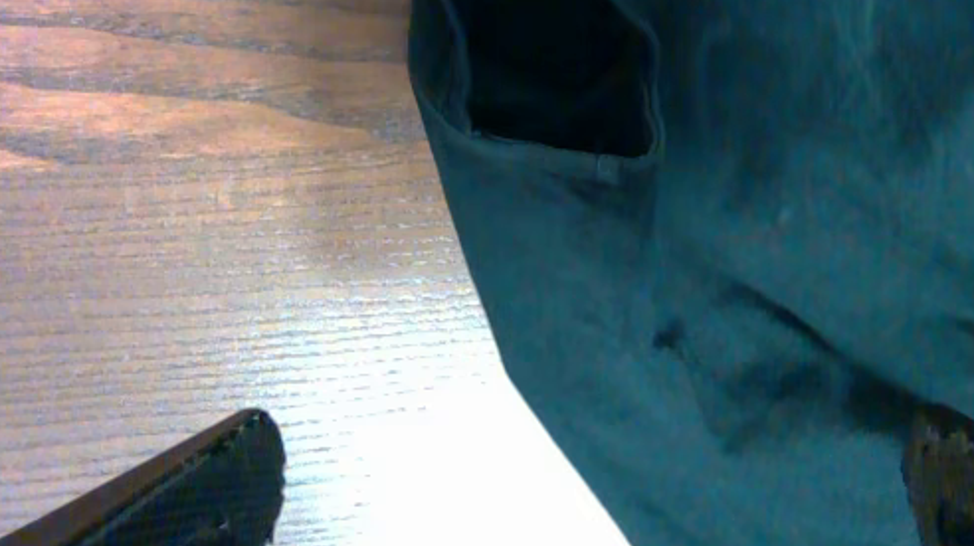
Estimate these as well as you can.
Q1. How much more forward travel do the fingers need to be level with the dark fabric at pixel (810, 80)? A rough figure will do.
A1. 0.14m

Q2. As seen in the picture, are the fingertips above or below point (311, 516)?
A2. Above

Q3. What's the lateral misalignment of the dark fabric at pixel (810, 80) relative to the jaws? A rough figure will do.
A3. Right 0.08m

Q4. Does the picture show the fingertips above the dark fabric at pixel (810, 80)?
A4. No

